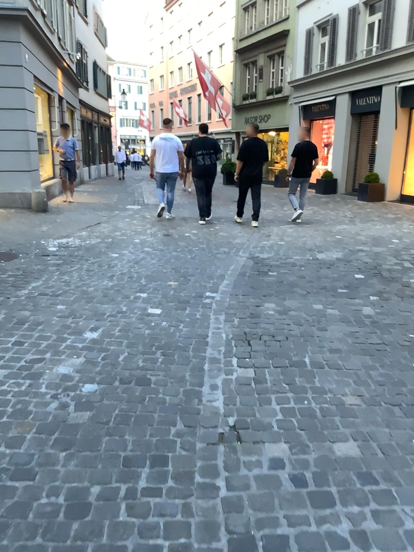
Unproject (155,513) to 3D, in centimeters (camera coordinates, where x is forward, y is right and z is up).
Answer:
(164, -18, -86)

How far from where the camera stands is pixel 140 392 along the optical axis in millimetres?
2459

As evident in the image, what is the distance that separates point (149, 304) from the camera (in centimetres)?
389

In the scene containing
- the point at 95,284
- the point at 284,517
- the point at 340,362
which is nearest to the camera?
the point at 284,517

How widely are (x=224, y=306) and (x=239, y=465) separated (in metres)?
2.08

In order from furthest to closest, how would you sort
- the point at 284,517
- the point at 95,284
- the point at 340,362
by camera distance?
the point at 95,284 → the point at 340,362 → the point at 284,517

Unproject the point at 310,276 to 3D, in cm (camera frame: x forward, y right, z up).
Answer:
(477, 108, -6)

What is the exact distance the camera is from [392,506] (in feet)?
5.44

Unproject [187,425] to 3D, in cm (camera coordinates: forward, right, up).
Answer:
(219, -9, -73)

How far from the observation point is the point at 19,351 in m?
2.86

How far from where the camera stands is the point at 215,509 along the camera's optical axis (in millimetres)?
1666

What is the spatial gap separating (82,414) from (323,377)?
1347mm

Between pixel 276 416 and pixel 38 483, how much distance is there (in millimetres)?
1107

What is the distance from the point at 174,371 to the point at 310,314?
4.68 feet

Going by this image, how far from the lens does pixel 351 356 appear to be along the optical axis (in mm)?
2941

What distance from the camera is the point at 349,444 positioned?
2023 millimetres

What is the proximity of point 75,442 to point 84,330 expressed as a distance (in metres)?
1.32

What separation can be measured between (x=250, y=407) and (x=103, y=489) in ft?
2.86

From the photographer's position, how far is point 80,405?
7.51ft

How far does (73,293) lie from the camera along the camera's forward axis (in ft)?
13.3

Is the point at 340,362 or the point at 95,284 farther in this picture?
the point at 95,284
